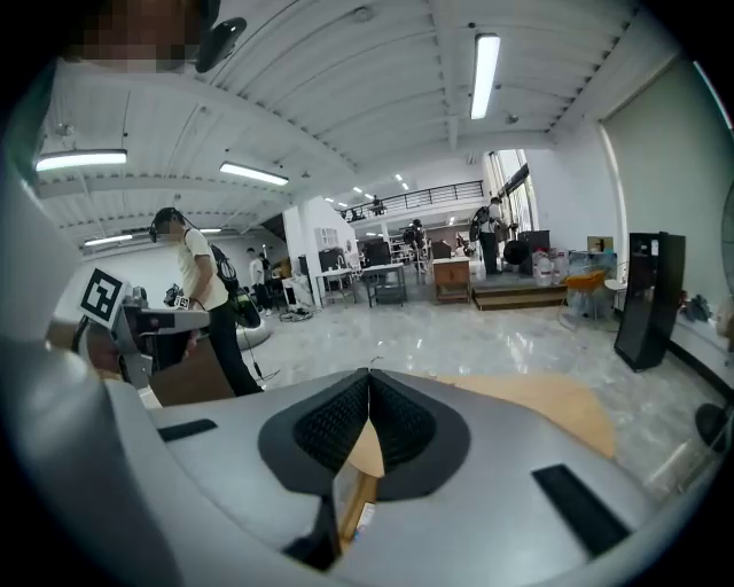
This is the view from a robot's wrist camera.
- Between the point at 342,344 and the point at 382,303, how much farther out is the latter? Answer in m.
= 1.53
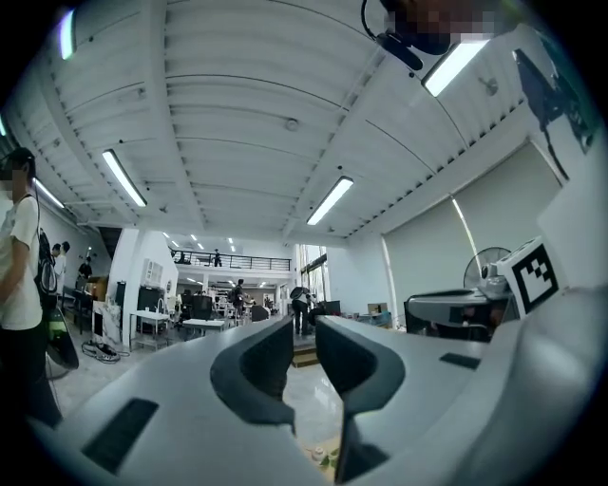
- Between the point at 308,205 and the point at 274,240, how much farther out is the latter? Answer in m.
= 0.80
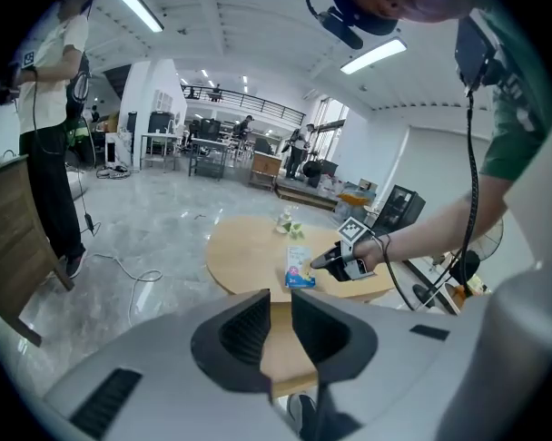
- Between the point at 221,258 and the point at 171,248, how much farther out is the latter? Answer in m.
= 0.49
